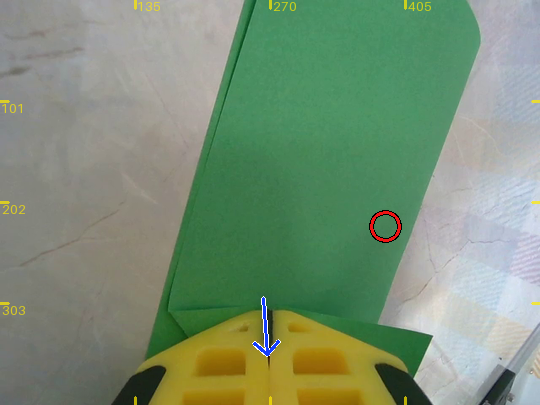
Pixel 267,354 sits 2.6 in from the camera.
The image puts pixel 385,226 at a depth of 4.7 in.
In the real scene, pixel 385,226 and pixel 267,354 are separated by 2.8 in, point to point.
